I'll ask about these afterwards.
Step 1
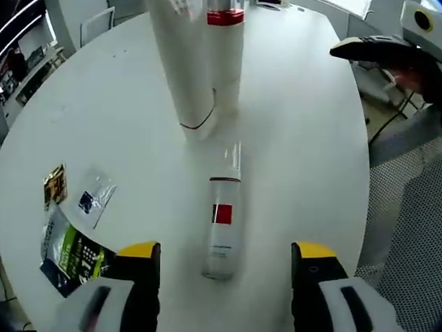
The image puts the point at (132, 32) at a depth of 0.452 metres.
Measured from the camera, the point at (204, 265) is 0.117 metres away.
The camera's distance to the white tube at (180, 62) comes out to 0.100 metres.
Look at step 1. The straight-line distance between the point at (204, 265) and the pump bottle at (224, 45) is 0.187 metres.
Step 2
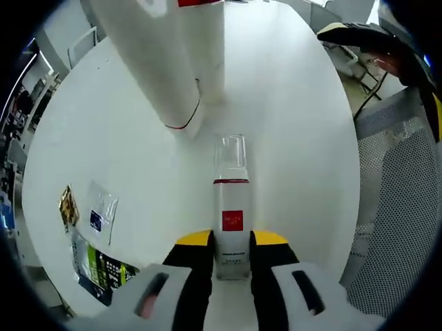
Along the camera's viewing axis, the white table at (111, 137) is 0.155 metres out.
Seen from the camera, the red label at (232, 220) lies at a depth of 0.098 metres.
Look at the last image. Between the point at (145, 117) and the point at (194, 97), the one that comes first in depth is the point at (194, 97).
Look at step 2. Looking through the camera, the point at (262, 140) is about 0.151 metres away.
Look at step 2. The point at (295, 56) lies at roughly 0.210 metres from the camera.
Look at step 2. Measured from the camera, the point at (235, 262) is 0.090 metres away.
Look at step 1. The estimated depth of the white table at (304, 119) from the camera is 0.216 metres.
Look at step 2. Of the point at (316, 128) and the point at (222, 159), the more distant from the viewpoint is the point at (316, 128).
